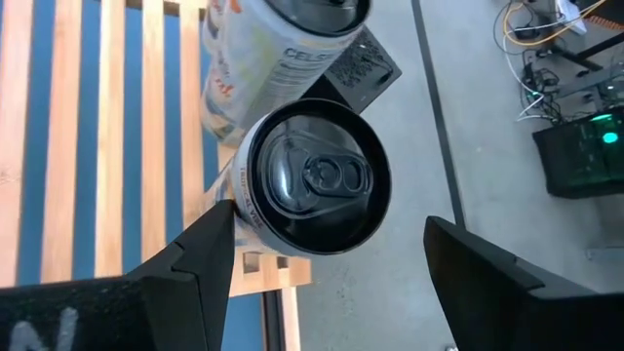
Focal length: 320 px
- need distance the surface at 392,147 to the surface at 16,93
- The distance is about 55.3 in.
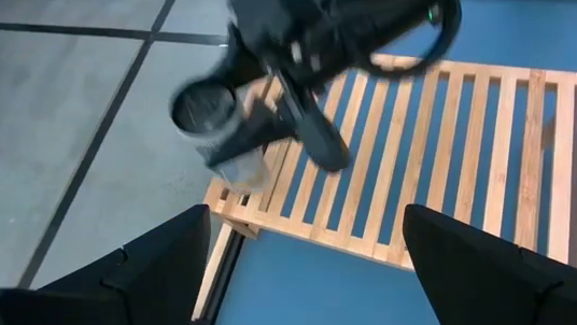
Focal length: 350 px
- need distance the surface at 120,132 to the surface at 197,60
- The distance is about 20.5 in.
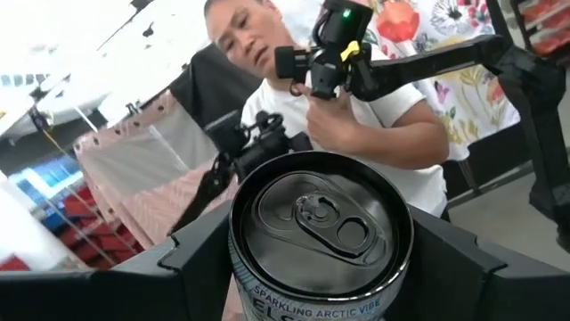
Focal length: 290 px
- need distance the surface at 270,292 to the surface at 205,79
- The distance is about 62.0 in.
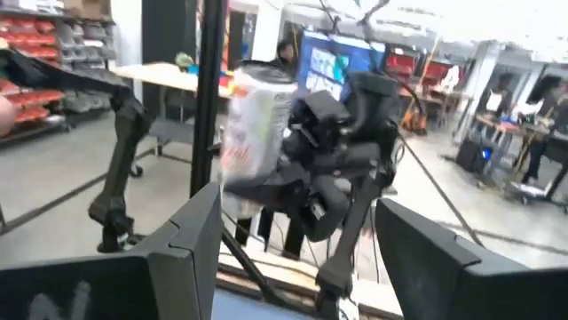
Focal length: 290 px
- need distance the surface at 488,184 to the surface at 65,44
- The distance is about 222.6 in.
